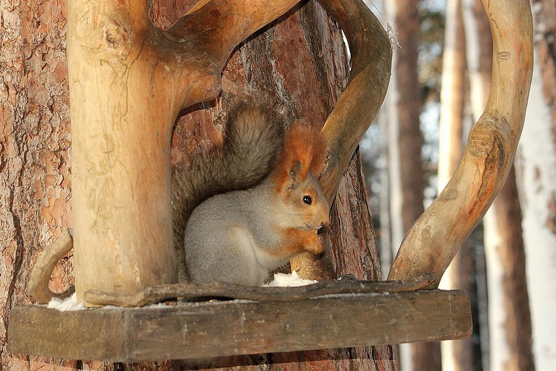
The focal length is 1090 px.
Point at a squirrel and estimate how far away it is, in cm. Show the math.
Position in the image: (250, 201)
Endpoints: (194, 282), (302, 125)
Size in pixels = sqrt((302 - 194)**2 + (282 - 125)**2) = 191 px
True size ~ 20.0 cm
Depth = focal length * true size / size in pixels = 1090 * 20.0 / 191 = 114.1 cm
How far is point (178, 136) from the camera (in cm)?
128.0
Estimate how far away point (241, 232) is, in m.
1.14
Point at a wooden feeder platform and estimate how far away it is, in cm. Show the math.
Position in the image: (238, 327)
Endpoints: (8, 340), (468, 313)
Size in pixels = sqrt((468 - 8)**2 + (340 - 313)**2) = 461 px
True size ~ 40.7 cm
Depth = focal length * true size / size in pixels = 1090 * 40.7 / 461 = 96.2 cm
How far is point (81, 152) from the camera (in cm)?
102.0
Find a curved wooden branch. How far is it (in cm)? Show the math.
Position in the image: (254, 290)
Endpoints: (84, 296), (432, 279)
Size in pixels = sqrt((432 - 84)**2 + (296 - 279)**2) = 348 px
True size ~ 30.5 cm
Depth = focal length * true size / size in pixels = 1090 * 30.5 / 348 = 95.5 cm
